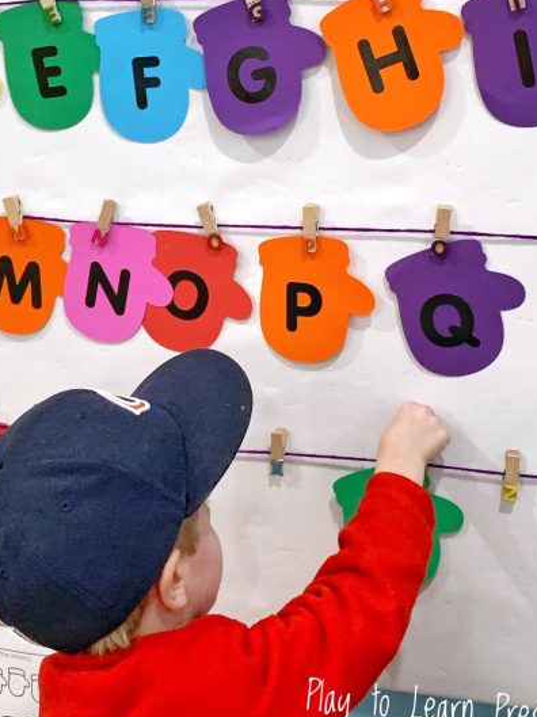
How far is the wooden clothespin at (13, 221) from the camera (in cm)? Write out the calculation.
Endpoints: (11, 196), (18, 240)
Actual size ≈ 4.7 cm
Apparent size = sqrt((18 - 11)^2 + (240 - 196)^2) = 45 px
Focal length ≈ 1050 px
Depth = focal length * actual size / apparent size = 1050 * 4.7 / 45 = 109.7 cm
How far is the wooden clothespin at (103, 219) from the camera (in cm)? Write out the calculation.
Endpoints: (112, 199), (98, 244)
Actual size ≈ 4.8 cm
Apparent size = sqrt((112 - 98)^2 + (244 - 199)^2) = 47 px
Depth = focal length * actual size / apparent size = 1050 * 4.8 / 47 = 107.2 cm
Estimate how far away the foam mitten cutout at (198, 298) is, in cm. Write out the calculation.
Endpoints: (182, 231), (182, 352)
Actual size ≈ 12.2 cm
Apparent size = 352 - 231 = 121 px
Depth = focal length * actual size / apparent size = 1050 * 12.2 / 121 = 105.9 cm
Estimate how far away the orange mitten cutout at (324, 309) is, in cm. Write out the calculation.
Endpoints: (317, 238), (316, 366)
Actual size ≈ 12.5 cm
Apparent size = sqrt((317 - 316)^2 + (366 - 238)^2) = 128 px
Depth = focal length * actual size / apparent size = 1050 * 12.5 / 128 = 102.5 cm
